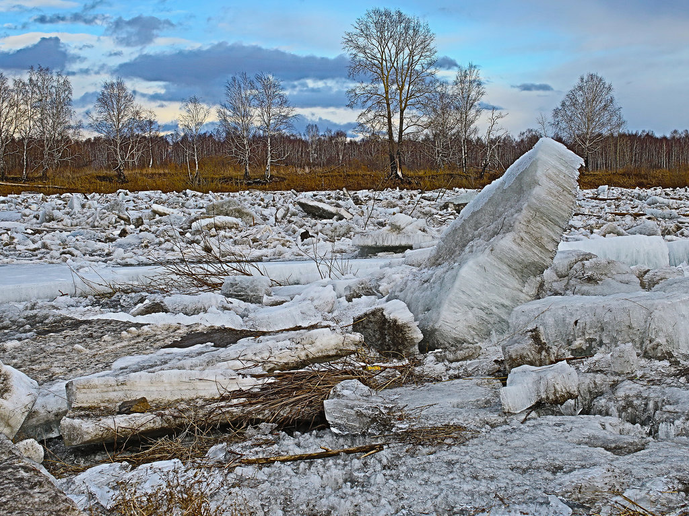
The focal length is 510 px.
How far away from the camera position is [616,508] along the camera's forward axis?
1.24m

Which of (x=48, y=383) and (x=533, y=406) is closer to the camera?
(x=533, y=406)

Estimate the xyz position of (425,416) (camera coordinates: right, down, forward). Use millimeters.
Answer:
(313, 606, 1951)

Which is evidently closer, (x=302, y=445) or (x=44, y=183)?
(x=302, y=445)

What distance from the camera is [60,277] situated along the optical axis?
4.81m

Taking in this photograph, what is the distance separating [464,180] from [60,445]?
2230 cm

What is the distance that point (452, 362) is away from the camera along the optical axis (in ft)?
8.42

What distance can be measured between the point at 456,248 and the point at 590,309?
104 cm

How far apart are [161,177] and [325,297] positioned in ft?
93.8

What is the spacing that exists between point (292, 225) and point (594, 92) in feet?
133

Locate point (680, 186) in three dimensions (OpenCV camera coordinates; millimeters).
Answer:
(14577, -3127, 21963)

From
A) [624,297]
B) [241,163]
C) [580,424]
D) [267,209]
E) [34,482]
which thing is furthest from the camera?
[241,163]

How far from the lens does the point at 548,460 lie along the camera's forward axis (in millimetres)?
1539

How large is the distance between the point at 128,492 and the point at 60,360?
169 centimetres

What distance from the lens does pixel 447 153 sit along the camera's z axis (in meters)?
33.4

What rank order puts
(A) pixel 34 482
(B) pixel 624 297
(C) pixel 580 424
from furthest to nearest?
(B) pixel 624 297 > (C) pixel 580 424 > (A) pixel 34 482

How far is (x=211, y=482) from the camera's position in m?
1.58

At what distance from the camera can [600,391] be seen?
1.96 metres

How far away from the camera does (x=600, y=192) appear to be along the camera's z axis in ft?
51.4

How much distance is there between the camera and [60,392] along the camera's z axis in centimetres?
235

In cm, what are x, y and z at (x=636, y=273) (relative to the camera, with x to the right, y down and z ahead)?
(189, 10, 327)

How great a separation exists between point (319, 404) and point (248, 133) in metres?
28.5

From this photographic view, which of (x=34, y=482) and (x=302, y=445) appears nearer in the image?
(x=34, y=482)
